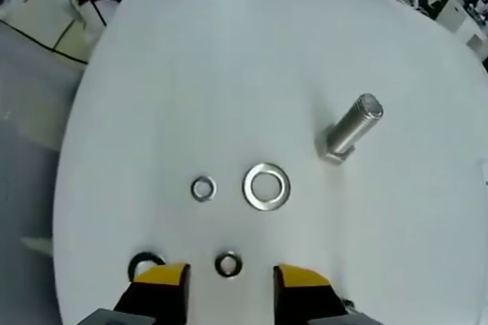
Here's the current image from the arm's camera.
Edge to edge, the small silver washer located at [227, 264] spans 0.019 m.
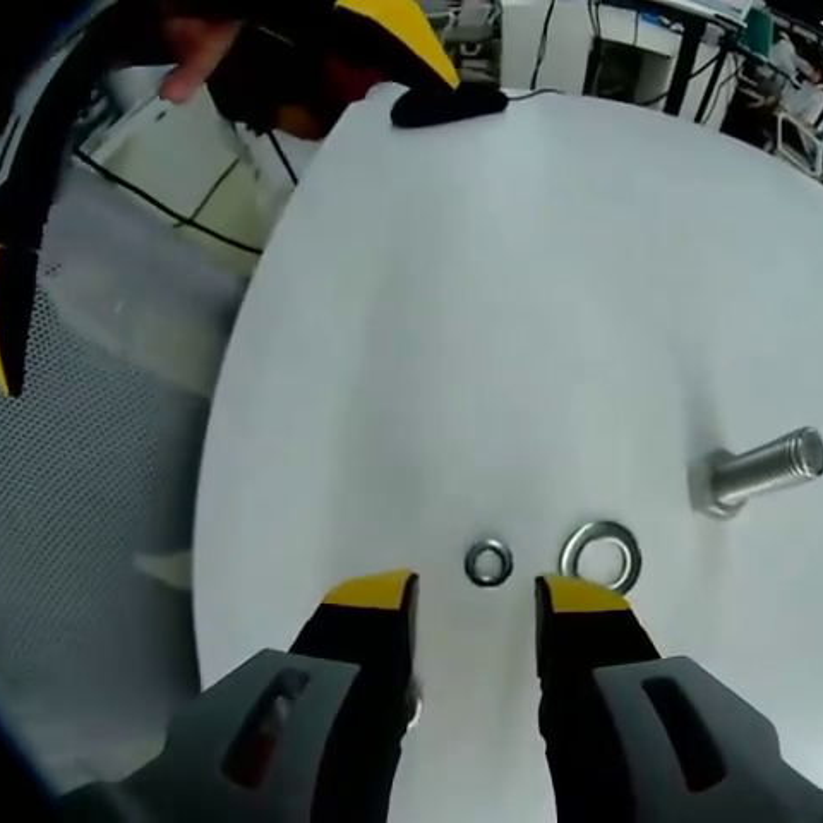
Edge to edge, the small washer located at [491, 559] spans 0.020 m.
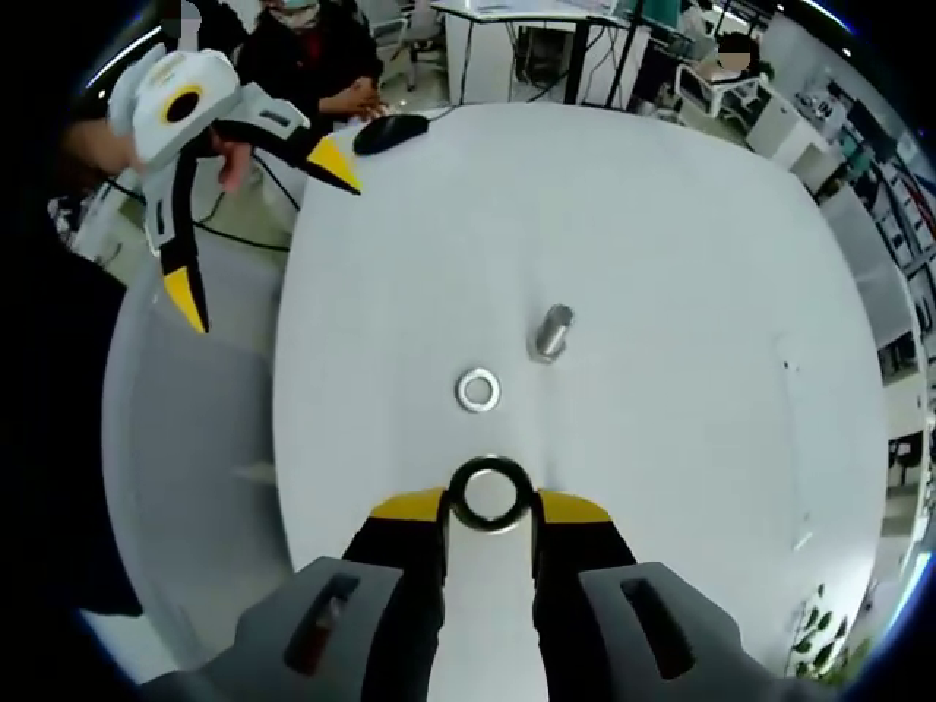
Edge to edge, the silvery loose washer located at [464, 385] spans 0.037 m.
